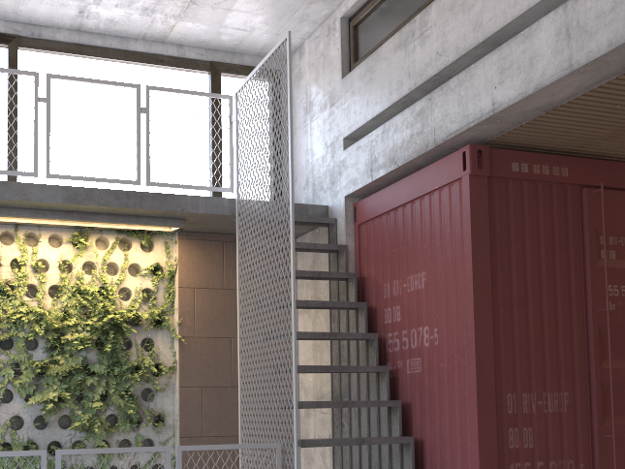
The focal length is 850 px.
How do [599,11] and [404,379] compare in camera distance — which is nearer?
[599,11]

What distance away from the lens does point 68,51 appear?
28.7 feet

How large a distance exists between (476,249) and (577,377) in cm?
129

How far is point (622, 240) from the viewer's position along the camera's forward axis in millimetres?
6915

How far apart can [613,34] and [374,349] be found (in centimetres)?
335

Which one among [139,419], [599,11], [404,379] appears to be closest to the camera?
[599,11]

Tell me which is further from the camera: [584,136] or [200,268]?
[200,268]

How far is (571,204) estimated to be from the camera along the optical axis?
6790 mm

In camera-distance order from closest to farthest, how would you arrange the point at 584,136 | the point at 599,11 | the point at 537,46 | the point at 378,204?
the point at 599,11 → the point at 537,46 → the point at 584,136 → the point at 378,204

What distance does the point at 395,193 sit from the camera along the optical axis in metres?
7.42

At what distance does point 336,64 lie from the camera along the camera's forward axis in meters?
8.50

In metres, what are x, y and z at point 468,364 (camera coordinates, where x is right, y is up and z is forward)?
(1.15, -0.96, 6.27)

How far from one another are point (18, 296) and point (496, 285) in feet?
14.8

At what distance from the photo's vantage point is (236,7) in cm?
848

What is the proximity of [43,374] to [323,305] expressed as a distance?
9.69 ft

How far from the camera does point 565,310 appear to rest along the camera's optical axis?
6581 millimetres

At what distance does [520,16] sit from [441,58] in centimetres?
93

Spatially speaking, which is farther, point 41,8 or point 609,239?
point 41,8

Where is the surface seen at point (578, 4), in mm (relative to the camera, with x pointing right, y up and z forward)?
(1568, 1341, 5330)

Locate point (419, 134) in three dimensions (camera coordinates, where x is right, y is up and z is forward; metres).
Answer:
(0.84, 0.78, 6.94)

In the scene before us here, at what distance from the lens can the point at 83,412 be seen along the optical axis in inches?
315

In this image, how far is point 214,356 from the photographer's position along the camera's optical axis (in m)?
8.53

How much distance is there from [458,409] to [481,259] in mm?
1131
